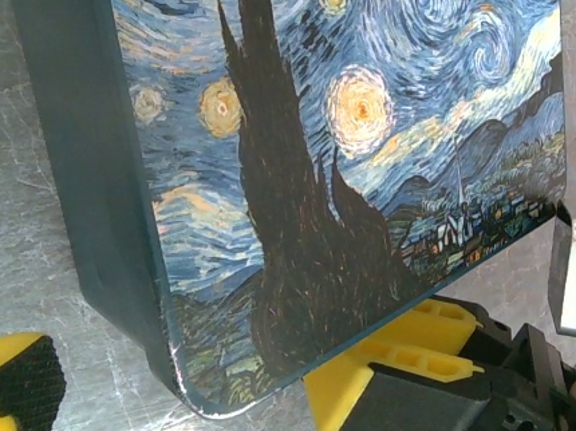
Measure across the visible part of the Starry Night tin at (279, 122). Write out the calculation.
True size ≈ 18.1 cm
Edge pixels: (45, 132), (563, 111)
Size in the image = √((563 - 45)² + (132 - 111)²) = 518 px
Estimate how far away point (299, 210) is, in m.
0.124
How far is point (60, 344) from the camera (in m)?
0.163
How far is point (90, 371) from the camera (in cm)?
16.9
